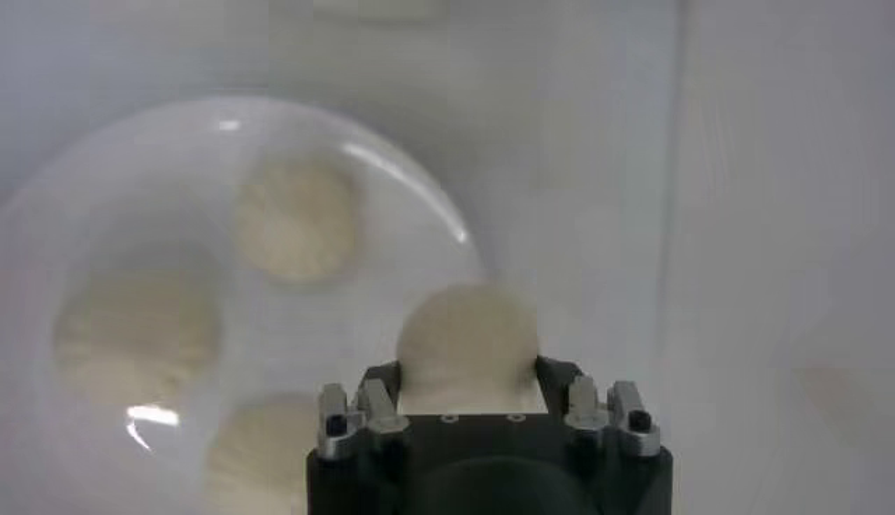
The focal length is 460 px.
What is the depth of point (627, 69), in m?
0.420
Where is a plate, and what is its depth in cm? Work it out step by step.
Pixel: (126, 206)
Edge pixels: (63, 155), (258, 397)
Size in pixels = √((258 - 63)² + (397 - 155)²) = 311 px
True size ≈ 17.9 cm
Depth = focal length × true size / size in pixels = 460 × 17.9 / 311 = 26.5 cm
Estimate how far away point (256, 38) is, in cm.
30.9
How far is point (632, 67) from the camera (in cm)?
42.2
